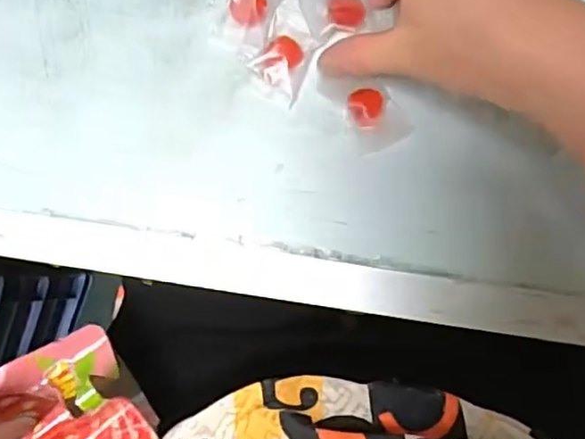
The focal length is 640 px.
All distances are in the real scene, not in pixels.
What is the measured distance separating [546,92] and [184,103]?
0.189 metres

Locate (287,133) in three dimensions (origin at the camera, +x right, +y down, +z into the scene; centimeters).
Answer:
(-0.3, -4.7, 34.8)

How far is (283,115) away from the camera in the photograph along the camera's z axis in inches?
13.68

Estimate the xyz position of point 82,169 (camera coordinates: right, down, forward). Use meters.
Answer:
(-0.115, -0.028, 0.349)

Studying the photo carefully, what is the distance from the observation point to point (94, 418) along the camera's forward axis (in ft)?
1.060

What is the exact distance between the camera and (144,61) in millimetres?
353

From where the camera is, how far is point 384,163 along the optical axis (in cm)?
34.5

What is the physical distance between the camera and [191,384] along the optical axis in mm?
386

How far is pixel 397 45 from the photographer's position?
294mm

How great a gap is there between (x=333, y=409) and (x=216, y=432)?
5.9 centimetres

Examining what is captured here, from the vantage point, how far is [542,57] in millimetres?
251

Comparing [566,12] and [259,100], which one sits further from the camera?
[259,100]

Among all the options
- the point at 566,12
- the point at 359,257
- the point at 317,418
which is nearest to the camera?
the point at 566,12

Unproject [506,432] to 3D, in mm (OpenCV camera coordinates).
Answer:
(101, 101, 303)

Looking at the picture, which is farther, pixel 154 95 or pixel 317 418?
pixel 154 95

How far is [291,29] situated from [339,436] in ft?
0.691

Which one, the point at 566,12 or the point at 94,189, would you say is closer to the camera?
the point at 566,12

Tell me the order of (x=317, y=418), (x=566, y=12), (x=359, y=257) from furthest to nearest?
1. (x=359, y=257)
2. (x=317, y=418)
3. (x=566, y=12)

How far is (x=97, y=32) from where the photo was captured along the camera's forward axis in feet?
1.166

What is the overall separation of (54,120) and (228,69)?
0.329ft

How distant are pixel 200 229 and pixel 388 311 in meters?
0.112

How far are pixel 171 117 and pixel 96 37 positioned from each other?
2.49 inches

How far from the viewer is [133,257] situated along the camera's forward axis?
0.338 m
